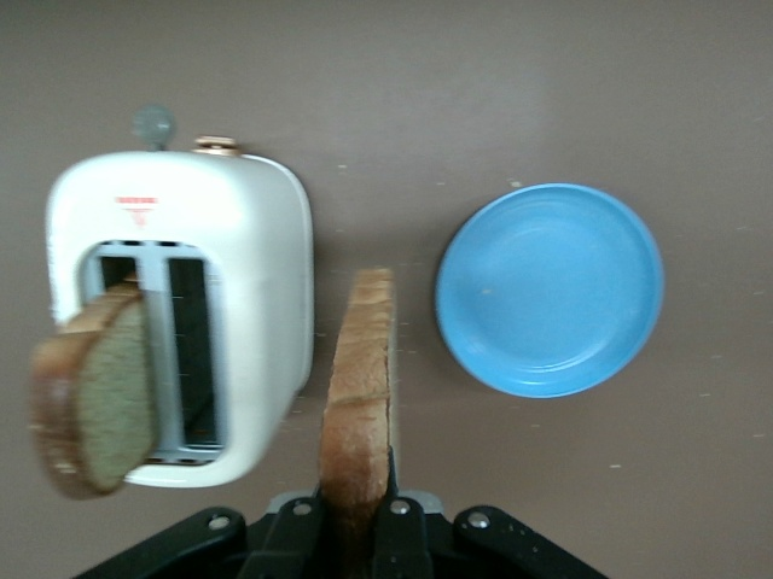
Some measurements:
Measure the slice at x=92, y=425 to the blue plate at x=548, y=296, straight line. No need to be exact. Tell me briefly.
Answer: Roughly 37cm.
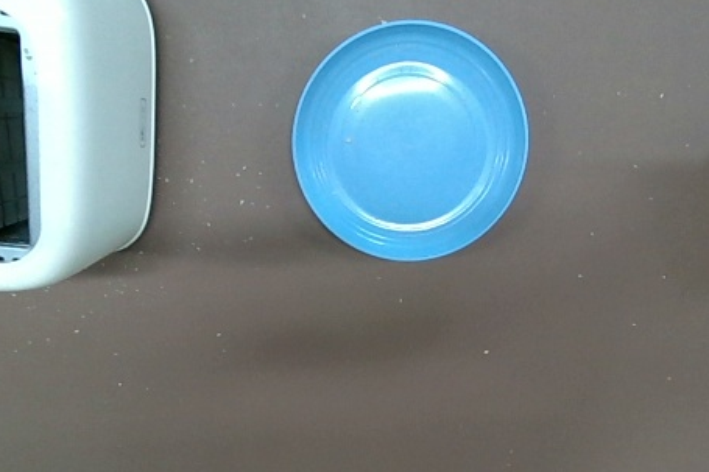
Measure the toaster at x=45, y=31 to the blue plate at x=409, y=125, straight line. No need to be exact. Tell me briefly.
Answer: Roughly 28cm.
